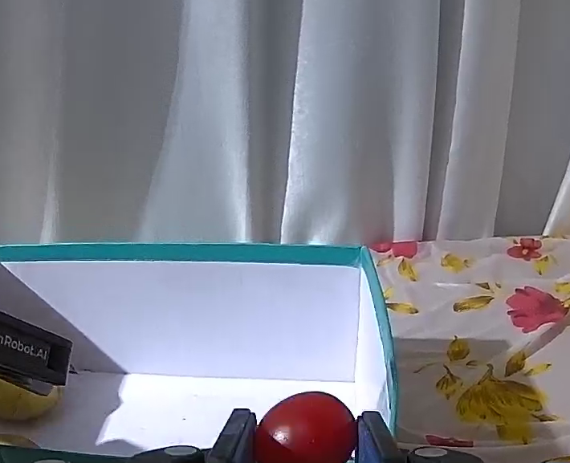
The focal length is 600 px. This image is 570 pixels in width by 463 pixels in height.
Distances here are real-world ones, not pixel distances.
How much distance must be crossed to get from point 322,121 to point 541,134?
10.36 inches

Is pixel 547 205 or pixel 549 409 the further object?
pixel 547 205

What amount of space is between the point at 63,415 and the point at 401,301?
31.7cm

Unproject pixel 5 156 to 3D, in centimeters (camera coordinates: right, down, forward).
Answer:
(-26.4, -7.4, 52.2)

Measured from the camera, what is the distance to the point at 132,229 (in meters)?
0.601

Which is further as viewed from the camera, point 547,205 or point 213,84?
point 547,205

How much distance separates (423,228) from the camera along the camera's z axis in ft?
2.148

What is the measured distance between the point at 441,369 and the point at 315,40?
31.9 centimetres

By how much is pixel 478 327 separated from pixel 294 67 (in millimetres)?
297

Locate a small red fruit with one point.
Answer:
(303, 438)

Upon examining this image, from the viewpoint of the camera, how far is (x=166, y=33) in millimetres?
533

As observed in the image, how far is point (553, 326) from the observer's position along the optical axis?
1.573ft

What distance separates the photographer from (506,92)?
598mm

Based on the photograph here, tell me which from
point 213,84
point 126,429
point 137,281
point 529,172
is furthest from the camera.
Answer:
point 529,172

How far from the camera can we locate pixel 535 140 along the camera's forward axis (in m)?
0.639

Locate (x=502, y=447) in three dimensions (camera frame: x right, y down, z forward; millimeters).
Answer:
(139, 137, 348)

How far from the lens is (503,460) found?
13.32 inches

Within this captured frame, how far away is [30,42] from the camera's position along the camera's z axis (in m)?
0.490
